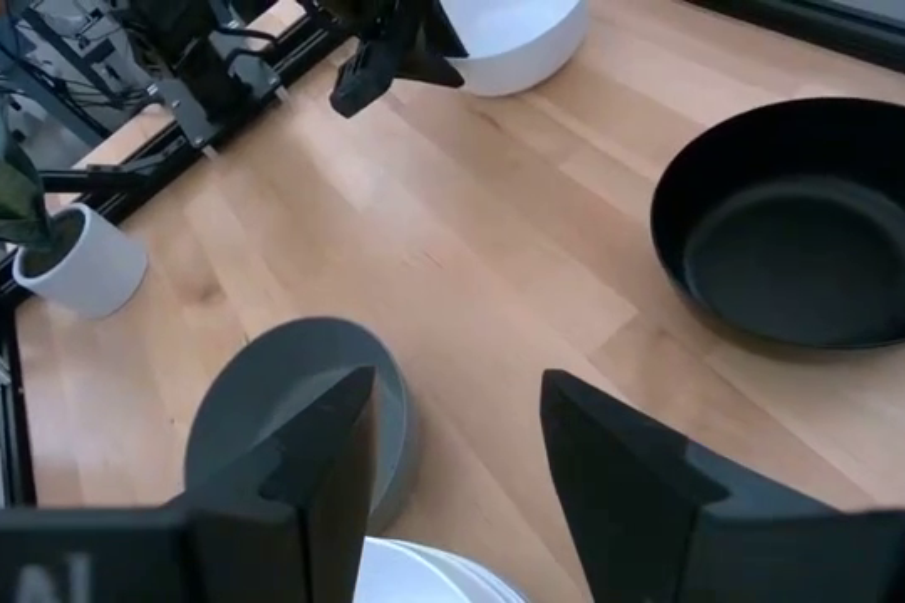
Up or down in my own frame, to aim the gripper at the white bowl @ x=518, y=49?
up
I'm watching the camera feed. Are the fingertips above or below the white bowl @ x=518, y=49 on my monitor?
below
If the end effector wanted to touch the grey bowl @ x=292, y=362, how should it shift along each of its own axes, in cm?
11.0 centimeters to the left, then 13.2 centimeters down, then 27.6 centimeters forward
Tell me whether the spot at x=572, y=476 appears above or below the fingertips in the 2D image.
below
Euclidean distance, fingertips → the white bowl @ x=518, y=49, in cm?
40.2 centimeters
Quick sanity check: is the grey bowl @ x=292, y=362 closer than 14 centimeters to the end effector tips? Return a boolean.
false
